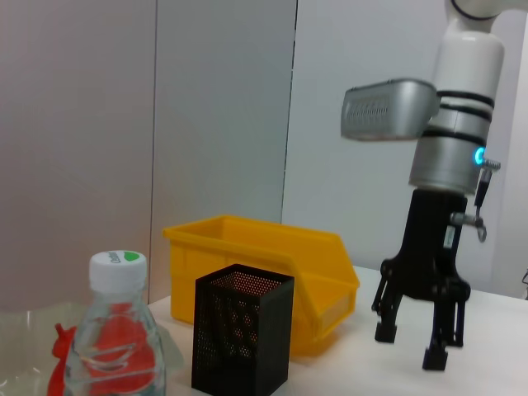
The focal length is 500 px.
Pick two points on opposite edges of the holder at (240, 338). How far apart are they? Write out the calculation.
Physical size: about 9.8 cm
Edge pixels: (193, 328), (290, 333)
Apparent size = sqrt((290 - 193)^2 + (333 - 328)^2) = 97 px
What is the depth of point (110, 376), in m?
0.286
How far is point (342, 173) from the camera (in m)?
0.982
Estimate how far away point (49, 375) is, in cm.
48.6
